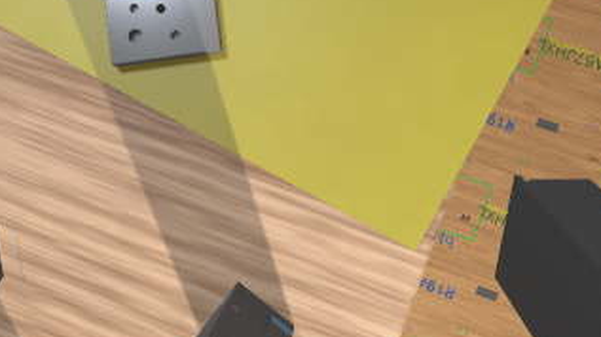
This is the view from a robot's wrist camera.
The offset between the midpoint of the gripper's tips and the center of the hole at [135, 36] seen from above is 0.11 m.
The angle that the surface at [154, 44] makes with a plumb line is 90°.
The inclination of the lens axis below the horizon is 89°.
